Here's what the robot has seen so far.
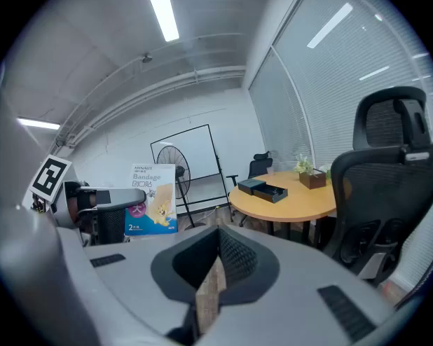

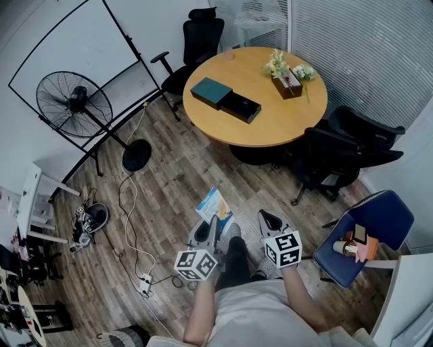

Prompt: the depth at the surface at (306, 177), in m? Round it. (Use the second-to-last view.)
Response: 0.6 meters, roughly.

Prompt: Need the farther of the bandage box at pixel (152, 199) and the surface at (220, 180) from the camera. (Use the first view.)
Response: The surface at (220, 180) is farther.

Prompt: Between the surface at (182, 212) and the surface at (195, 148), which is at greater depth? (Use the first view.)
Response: The surface at (182, 212) is farther.

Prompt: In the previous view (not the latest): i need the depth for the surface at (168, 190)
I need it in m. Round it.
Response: Estimated at 0.2 meters.

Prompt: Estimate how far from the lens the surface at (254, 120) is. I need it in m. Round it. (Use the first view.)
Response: Close to 2.0 meters.

